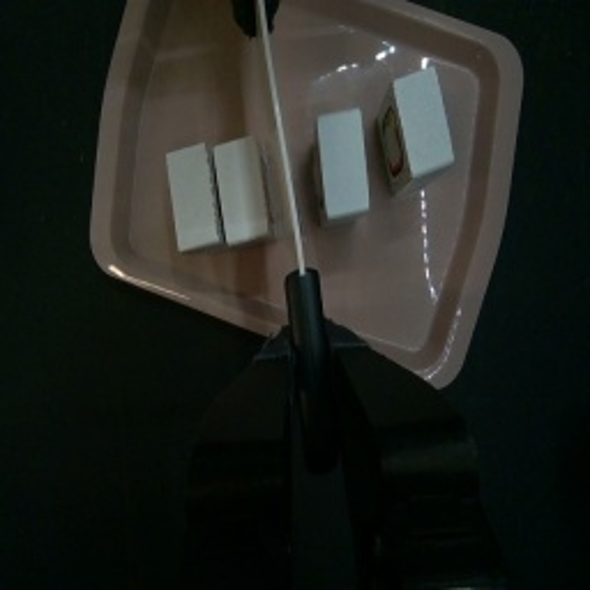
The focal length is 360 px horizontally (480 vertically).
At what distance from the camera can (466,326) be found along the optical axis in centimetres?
20.1

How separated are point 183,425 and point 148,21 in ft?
0.57

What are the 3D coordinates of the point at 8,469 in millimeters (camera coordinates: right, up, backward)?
(-166, -76, -207)

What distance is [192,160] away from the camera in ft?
0.60

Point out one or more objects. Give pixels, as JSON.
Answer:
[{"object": "black handle", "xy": [298, 312]}]

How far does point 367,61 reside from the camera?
0.21 m

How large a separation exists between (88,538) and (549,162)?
31.4cm

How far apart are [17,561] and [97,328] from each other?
0.357 feet

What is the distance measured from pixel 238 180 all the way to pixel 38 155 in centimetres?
12.8

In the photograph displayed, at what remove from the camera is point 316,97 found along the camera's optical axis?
21.1 cm

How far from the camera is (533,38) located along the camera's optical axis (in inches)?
8.37

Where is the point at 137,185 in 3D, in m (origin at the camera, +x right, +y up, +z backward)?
(-0.093, 0.047, -0.210)

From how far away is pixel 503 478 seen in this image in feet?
0.68

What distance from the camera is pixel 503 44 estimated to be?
0.668 ft

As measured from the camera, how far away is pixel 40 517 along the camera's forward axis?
0.676 feet
